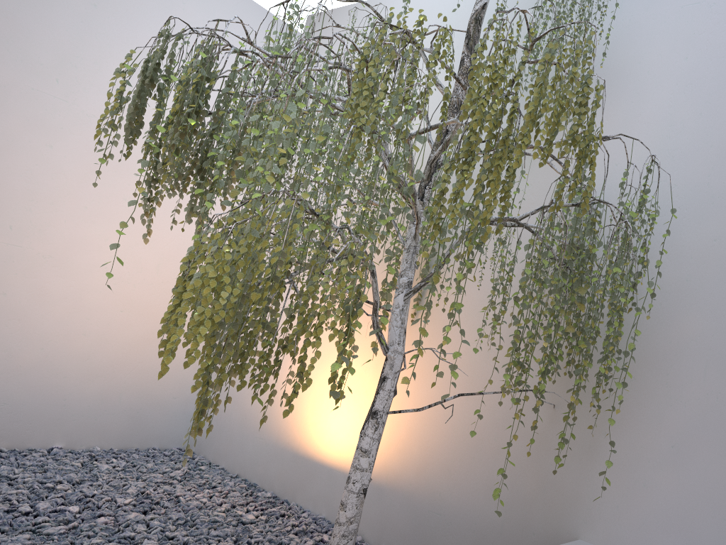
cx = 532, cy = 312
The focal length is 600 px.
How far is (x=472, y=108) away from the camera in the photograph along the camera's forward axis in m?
1.90

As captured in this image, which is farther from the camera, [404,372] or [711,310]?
[404,372]

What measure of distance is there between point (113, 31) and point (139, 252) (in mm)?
1344

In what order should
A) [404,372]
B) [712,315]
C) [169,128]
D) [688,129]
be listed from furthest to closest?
[404,372]
[688,129]
[712,315]
[169,128]

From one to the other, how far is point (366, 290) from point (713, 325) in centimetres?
212

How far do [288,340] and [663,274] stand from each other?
1566 millimetres

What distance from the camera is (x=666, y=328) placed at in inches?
101

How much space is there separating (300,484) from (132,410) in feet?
4.60

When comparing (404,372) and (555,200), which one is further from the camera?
(404,372)

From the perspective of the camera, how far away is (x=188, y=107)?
198 cm

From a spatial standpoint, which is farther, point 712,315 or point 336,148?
point 712,315

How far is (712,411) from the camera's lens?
2386mm

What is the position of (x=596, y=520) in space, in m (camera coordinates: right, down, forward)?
(0.30, 0.89, 2.55)

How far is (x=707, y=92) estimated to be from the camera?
2.68 metres

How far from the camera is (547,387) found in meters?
2.81

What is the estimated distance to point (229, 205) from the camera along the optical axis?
199 centimetres

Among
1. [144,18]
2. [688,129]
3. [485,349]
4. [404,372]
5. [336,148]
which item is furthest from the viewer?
[144,18]

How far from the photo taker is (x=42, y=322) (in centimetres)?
353

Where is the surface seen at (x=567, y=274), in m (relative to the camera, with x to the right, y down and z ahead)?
(0.13, -0.14, 2.12)

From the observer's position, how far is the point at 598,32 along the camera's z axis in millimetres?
3079

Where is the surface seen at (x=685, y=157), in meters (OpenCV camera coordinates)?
(0.68, -0.69, 2.67)

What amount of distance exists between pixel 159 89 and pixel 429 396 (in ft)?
5.99

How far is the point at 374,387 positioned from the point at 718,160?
2180 millimetres
